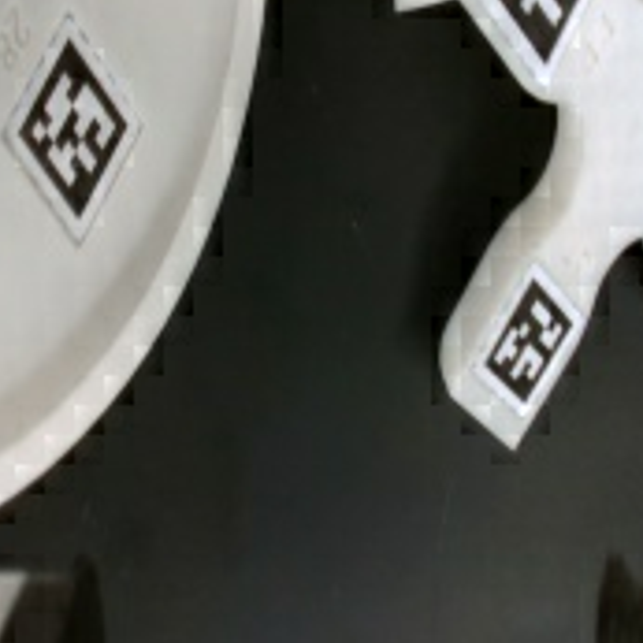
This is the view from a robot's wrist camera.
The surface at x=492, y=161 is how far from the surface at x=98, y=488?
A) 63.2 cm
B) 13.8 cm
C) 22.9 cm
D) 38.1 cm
B
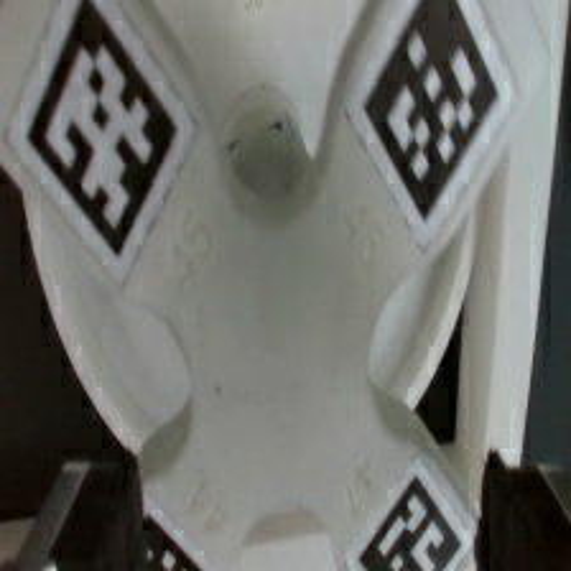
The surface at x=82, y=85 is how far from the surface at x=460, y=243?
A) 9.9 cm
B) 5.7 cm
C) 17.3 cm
C
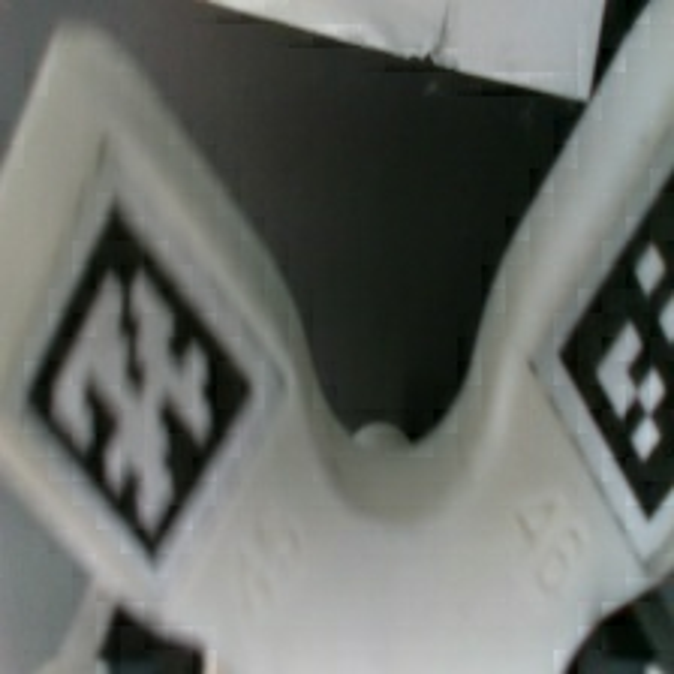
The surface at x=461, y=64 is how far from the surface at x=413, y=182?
1.5 cm
